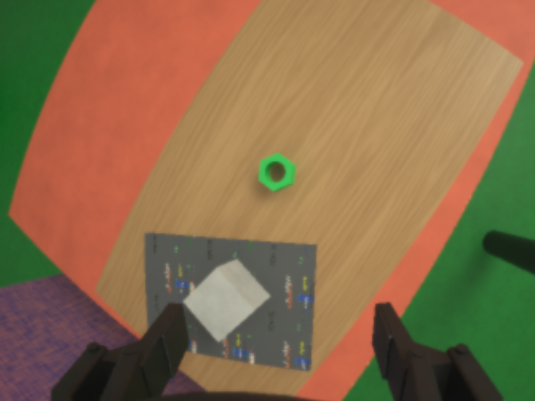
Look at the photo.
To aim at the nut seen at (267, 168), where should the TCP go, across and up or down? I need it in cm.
left 2.9 centimetres, then up 2.7 centimetres
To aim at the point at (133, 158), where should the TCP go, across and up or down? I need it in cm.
left 22.8 centimetres, then up 3.9 centimetres
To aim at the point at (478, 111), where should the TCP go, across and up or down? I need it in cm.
right 22.1 centimetres, then up 10.4 centimetres
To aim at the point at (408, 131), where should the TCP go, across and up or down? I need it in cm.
right 13.5 centimetres, then up 7.3 centimetres
